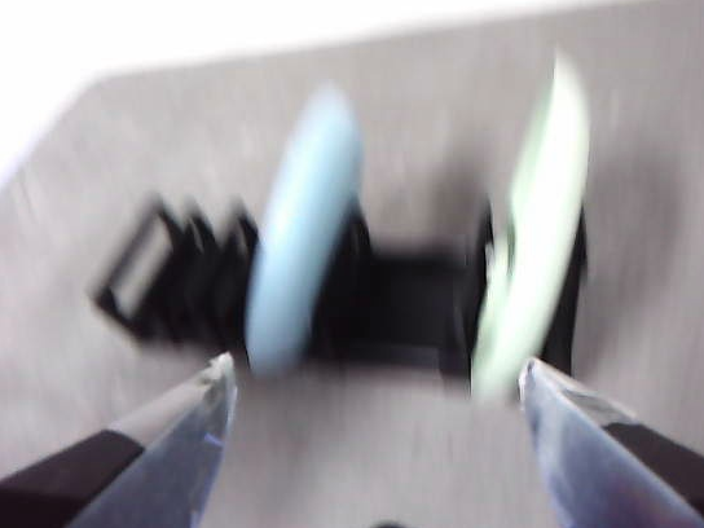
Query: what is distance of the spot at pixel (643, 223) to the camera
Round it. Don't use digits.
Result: eighteen inches
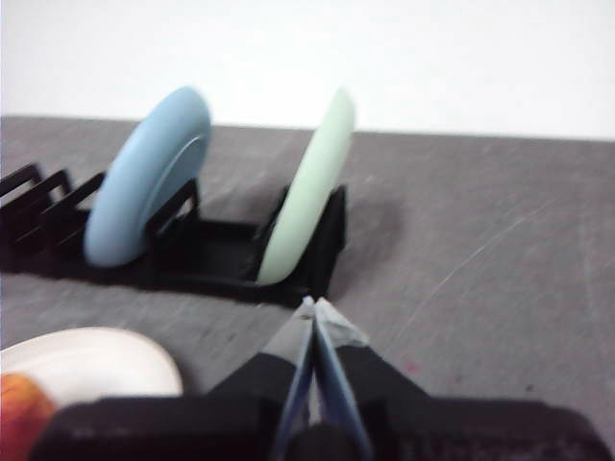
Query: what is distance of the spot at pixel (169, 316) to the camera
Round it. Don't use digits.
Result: sixteen inches
